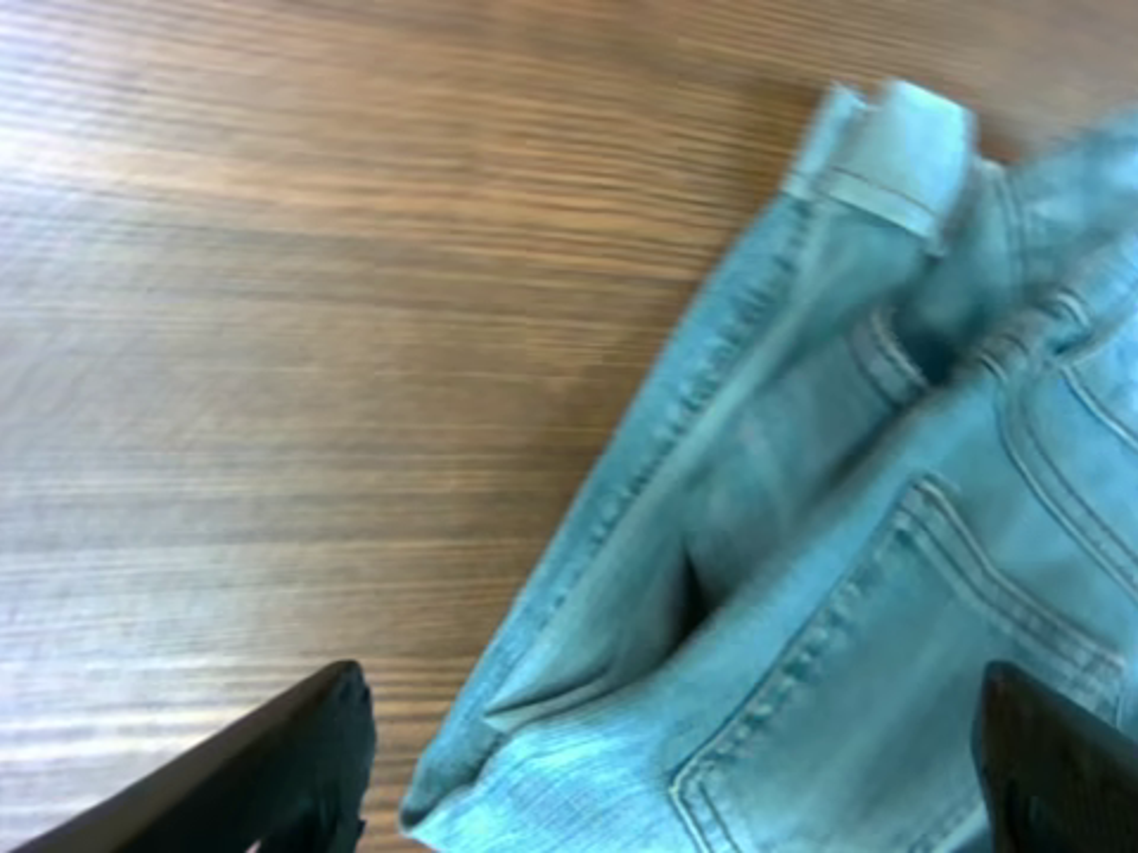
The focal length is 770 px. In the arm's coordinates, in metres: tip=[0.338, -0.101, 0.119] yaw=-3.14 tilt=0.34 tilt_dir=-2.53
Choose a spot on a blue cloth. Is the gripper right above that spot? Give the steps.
Blue cloth: pixel (987, 441)
Spot straight below the gripper: (545, 425)
Gap right in the picture ≈ 0.122 m
Gap up in the picture ≈ -0.003 m
Picture right, in the arm's axes = (cos(yaw), sin(yaw)) = (cos(-3.14), sin(-3.14)) = (-1.000, -0.002)
Picture up, in the arm's axes = (-sin(yaw), cos(yaw)) = (0.002, -1.000)
Move = gap right × picture right + gap up × picture up = 0.122 × (-1.000, -0.002) + (-0.003) × (0.002, -1.000) = (-0.122, 0.003) m
New position = tip + move = (0.338, -0.101) + (-0.122, 0.003) = (0.216, -0.098) m
Distance to move = √((-0.122)² + 0.003²) = 0.122 m
Lined up (within 0.02 m)? 0.122 ≥ 0.02, so no
